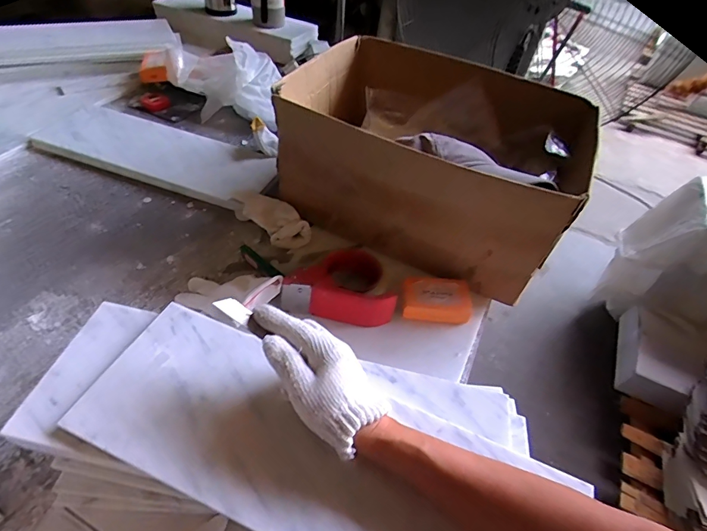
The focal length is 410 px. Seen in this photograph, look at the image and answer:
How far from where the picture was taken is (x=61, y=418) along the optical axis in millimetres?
367

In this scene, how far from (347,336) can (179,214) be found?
0.375m

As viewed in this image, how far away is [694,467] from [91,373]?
1299 mm

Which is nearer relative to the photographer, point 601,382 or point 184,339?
point 184,339

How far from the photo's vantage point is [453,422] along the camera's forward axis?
40.1 cm

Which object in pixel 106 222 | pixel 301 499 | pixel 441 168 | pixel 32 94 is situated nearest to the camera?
pixel 301 499

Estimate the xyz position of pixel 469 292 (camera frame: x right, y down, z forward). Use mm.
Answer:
(165, 39, 586)

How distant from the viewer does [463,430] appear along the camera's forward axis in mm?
396

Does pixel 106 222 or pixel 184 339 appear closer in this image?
pixel 184 339

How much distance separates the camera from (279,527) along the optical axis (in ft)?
1.074

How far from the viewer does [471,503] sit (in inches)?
12.35

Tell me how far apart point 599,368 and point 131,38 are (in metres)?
1.681

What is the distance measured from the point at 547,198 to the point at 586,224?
219.6cm

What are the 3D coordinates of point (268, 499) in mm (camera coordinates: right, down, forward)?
(-70, 193, 339)

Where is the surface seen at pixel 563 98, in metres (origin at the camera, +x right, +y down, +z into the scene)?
(0.353, -0.281, 0.693)

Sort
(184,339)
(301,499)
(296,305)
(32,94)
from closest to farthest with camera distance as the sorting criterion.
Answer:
(301,499), (184,339), (296,305), (32,94)

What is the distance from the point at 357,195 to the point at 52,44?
37.57 inches

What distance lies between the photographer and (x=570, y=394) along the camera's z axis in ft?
4.437

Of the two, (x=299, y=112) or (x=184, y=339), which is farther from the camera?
(x=299, y=112)

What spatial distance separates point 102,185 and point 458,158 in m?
0.614

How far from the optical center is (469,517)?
31.9 centimetres

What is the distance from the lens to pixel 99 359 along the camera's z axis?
41.3 centimetres

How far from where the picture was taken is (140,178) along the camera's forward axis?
2.470 feet
